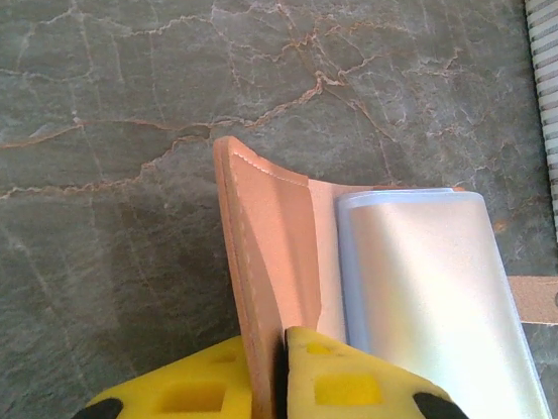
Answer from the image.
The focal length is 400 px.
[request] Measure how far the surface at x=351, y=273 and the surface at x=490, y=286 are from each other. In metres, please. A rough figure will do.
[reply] About 0.05 metres, straight-line.
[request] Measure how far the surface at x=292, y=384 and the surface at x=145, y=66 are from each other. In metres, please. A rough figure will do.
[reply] About 0.09 metres, straight-line.
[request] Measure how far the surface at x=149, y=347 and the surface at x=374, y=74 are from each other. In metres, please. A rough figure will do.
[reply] About 0.14 metres, straight-line.
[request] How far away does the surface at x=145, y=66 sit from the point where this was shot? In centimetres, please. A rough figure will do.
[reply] It's 11 centimetres away.
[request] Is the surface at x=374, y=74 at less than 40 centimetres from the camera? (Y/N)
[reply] Y.
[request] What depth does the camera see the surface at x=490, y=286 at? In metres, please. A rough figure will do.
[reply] Looks like 0.13 metres.
